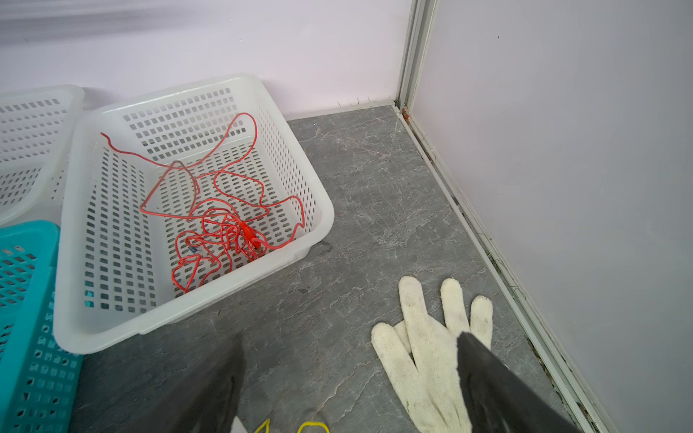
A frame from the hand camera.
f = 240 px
**Question:** whats the distance gripper tips -> the white perforated plastic basket at (x=169, y=318)
Report lengths in cm. Number only.
**Answer:** 20.0

**Question:** Estimate how far the white knit glove at (x=423, y=337) sits to the left or right of the gripper tips. Report lengths in cm.
**Answer:** right: 8.9

